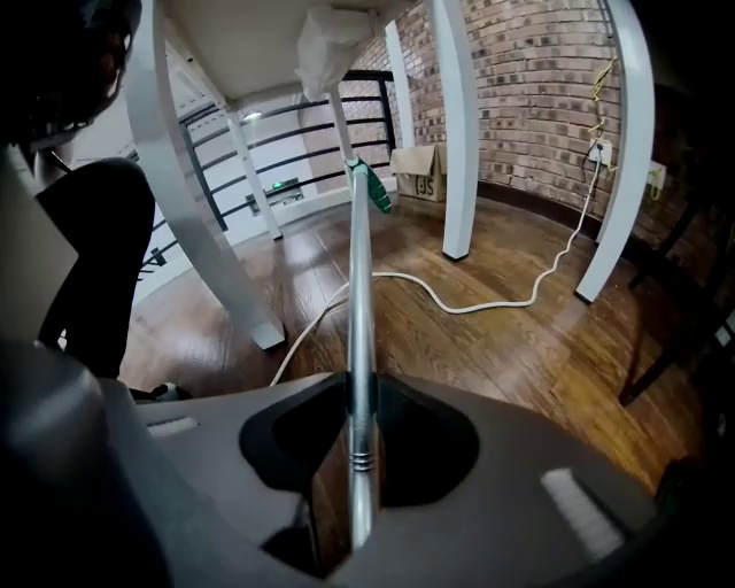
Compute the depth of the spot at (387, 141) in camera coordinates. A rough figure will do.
106 cm
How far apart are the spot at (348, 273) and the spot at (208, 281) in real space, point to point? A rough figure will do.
32 cm
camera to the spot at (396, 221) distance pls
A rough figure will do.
70 cm
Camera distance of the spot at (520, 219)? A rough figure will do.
55 cm
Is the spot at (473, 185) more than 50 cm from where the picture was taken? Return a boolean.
false
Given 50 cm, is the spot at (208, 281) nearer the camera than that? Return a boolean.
true
